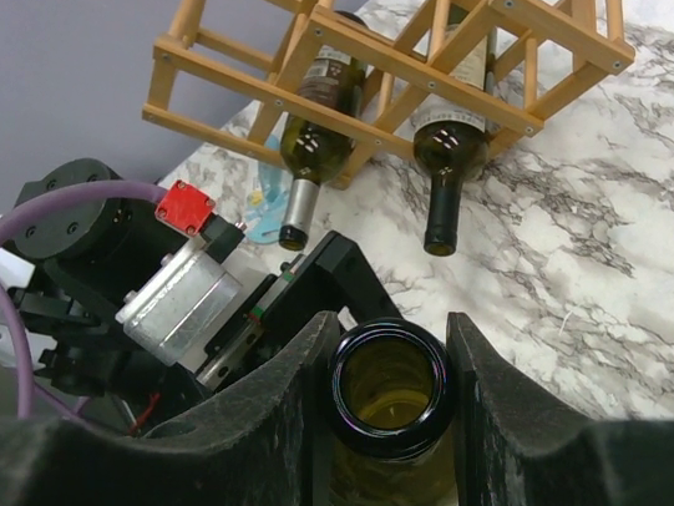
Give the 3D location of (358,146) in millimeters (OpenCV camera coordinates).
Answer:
(24, -113, 579)

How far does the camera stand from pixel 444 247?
46.8cm

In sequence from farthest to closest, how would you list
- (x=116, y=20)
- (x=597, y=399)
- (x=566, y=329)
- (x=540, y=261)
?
(x=116, y=20)
(x=540, y=261)
(x=566, y=329)
(x=597, y=399)

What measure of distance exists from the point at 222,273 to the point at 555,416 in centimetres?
17.3

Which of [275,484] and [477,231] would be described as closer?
[275,484]

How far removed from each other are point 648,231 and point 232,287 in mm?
422

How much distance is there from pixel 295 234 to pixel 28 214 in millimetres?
282

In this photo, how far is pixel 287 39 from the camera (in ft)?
1.939

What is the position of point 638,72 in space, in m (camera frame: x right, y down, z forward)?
(0.336, -0.202, 0.560)

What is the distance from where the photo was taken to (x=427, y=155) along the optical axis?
0.506m

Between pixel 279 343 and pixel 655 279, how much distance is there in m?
0.367

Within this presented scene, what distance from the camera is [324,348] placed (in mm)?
125

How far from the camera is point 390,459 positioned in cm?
11.5

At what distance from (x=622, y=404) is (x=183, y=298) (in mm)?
380

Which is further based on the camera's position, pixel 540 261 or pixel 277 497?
pixel 540 261

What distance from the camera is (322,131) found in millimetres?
564

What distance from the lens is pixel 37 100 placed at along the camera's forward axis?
691 millimetres

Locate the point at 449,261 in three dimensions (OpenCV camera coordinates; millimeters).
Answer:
(118, 8, 554)

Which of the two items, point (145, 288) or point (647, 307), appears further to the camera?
point (647, 307)

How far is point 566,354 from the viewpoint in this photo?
464 mm

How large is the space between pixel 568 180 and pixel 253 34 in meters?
0.491

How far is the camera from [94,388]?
1.771 ft

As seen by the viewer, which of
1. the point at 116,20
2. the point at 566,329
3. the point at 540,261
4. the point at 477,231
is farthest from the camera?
the point at 116,20
